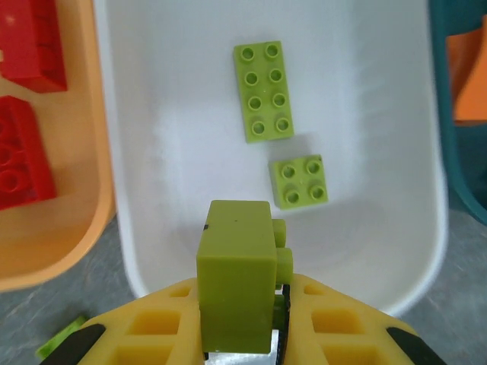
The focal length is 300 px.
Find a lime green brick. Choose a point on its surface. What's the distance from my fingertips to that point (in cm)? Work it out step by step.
Where the fingertips would meet: pixel (243, 293), depth ≈ 9.4 cm
Lime green brick: pixel (259, 61), depth ≈ 19.4 cm
Ahead = object depth - fingertip depth = 19.4 - 9.4 = 10.0 cm
Right of the fingertips ≈ 1.2 cm
Down from the fingertips ≈ -11.4 cm
Total distance = √(ahead² + right² + down²) = √(10.0² + 1.2² + (-11.4)²) = 15.2 cm
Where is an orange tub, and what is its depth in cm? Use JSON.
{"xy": [46, 236], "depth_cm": 19.3}
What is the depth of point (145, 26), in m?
0.190
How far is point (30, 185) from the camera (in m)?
0.180
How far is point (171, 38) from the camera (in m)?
0.198
